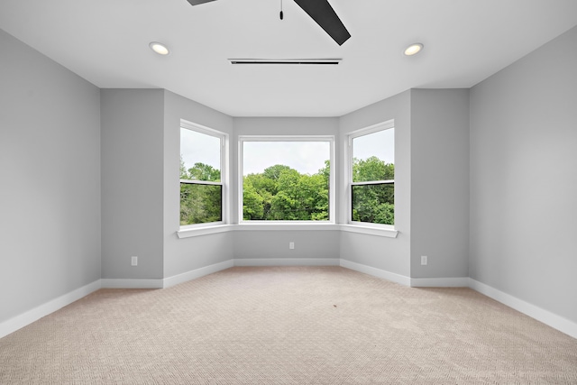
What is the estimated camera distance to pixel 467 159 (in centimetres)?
335

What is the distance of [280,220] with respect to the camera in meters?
4.49

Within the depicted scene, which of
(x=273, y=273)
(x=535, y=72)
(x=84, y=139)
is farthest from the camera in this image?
(x=273, y=273)

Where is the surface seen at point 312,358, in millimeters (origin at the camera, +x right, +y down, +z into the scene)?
(170, 1178, 1866)

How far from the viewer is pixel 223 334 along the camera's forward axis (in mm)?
2197

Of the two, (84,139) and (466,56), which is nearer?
(466,56)

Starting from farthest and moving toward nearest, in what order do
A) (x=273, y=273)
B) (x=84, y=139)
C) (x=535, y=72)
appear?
1. (x=273, y=273)
2. (x=84, y=139)
3. (x=535, y=72)

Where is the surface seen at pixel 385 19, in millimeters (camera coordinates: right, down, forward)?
(744, -1328, 2016)

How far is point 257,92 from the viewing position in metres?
3.34

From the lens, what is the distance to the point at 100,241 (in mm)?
3293

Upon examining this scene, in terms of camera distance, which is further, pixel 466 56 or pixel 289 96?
pixel 289 96

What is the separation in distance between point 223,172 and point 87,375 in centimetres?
302

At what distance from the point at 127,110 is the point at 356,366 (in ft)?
12.0

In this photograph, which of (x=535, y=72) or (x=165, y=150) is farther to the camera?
(x=165, y=150)

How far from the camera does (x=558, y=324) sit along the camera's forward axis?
7.45 feet

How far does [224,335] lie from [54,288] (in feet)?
6.28

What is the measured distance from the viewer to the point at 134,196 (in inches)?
130

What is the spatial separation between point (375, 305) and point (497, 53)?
2.76 meters

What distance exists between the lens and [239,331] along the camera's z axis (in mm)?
2236

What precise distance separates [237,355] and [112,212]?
251cm

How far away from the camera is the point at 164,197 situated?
3.33 meters

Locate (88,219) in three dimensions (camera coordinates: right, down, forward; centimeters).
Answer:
(-238, 32, 313)

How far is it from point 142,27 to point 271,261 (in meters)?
3.40
